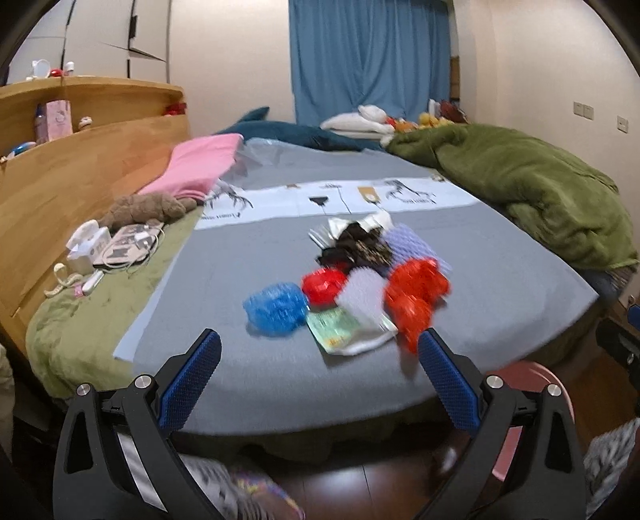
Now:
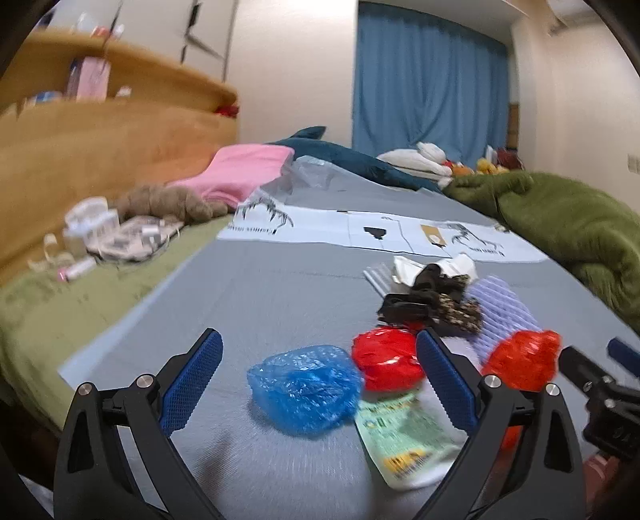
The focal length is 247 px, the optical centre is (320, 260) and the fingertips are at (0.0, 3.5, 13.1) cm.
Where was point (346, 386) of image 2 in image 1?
[297, 303]
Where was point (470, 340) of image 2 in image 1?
[385, 271]
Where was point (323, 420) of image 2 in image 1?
[288, 323]
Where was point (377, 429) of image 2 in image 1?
[320, 326]
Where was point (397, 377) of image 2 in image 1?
[328, 295]
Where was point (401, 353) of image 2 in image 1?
[330, 281]
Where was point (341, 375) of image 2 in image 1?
[294, 297]
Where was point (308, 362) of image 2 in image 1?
[275, 293]
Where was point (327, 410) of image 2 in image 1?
[288, 316]
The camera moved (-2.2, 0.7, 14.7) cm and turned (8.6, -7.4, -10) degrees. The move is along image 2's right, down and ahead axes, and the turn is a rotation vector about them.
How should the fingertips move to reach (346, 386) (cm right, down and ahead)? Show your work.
In image 1: (297, 303)
Lens distortion: too large to triangulate
Depth by eye ≈ 16.4 cm
Right of the camera ≈ 1.9 cm
Down from the camera ≈ 9.3 cm
Offset = (right, down, depth) − fingertips = (1.9, 9.3, 16.4) − (0.0, 3.5, 13.1) = (1.9, 5.8, 3.3) cm
Between the fingers? no
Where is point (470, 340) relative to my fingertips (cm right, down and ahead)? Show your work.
In image 1: (385, 271)
Lens distortion: too large to triangulate
Depth by eye ≈ 23.8 cm
Right of the camera ≈ 17.4 cm
Down from the camera ≈ 9.2 cm
Offset = (right, down, depth) − fingertips = (17.4, 9.2, 23.8) − (0.0, 3.5, 13.1) = (17.4, 5.7, 10.7) cm
Between the fingers? no
